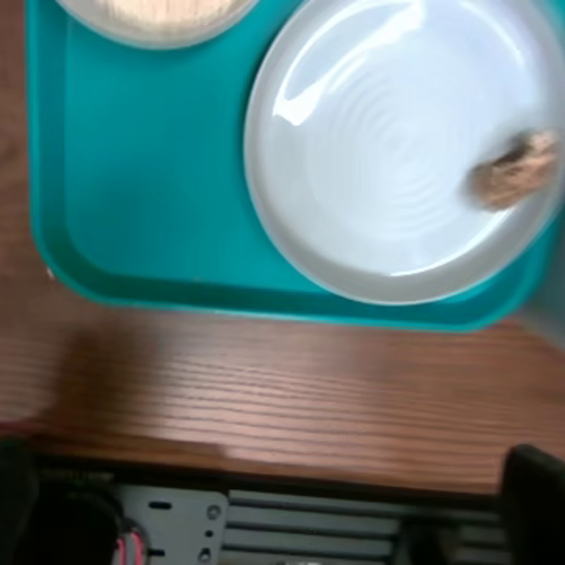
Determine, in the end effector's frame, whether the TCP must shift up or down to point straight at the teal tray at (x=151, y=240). down
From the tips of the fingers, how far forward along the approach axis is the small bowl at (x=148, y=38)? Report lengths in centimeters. 19.7
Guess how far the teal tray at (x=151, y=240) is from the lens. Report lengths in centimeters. 30.0
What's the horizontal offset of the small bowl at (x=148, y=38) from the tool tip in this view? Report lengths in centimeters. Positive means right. -5.6
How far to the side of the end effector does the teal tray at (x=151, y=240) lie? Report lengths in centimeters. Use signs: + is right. -6.8
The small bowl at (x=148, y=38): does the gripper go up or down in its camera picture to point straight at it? up
